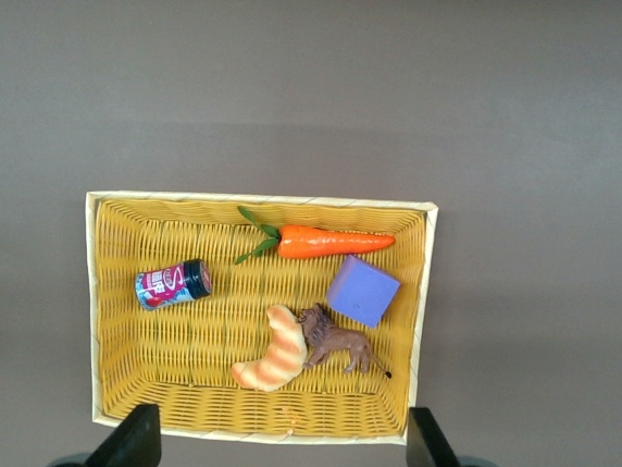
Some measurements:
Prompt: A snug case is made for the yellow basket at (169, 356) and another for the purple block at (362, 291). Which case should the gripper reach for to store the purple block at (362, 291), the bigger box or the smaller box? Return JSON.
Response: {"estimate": "the smaller box"}

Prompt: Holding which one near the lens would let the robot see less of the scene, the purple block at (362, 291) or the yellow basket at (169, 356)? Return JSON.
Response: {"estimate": "the yellow basket"}

